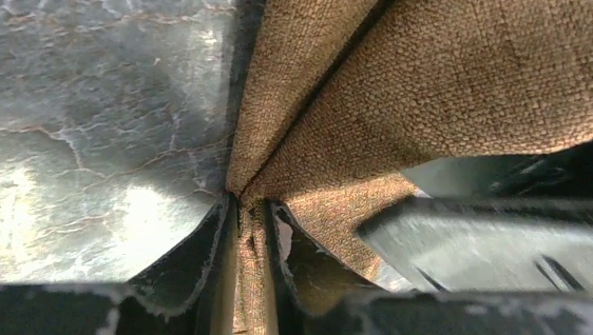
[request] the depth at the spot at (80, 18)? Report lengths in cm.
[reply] 7.7 cm or so.
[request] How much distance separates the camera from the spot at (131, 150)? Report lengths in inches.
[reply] About 4.2 in from the camera.
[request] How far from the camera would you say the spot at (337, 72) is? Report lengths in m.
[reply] About 0.116 m from the camera.
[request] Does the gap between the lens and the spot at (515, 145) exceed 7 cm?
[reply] yes
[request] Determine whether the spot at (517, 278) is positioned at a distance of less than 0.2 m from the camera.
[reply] yes
